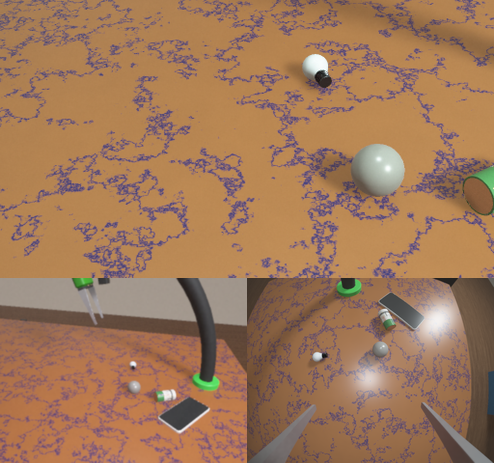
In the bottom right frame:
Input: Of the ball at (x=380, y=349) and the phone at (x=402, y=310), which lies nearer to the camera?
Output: I'd say the ball.
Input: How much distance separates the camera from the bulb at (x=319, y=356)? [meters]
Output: Approximately 0.303 m.
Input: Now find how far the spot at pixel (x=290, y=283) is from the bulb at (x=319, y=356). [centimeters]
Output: ~44.4 cm
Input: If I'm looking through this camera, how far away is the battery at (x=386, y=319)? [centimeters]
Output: Approximately 32.0 cm.
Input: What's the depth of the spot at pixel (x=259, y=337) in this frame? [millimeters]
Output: Looks like 325 mm.
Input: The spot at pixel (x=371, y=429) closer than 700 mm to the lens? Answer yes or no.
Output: Yes.
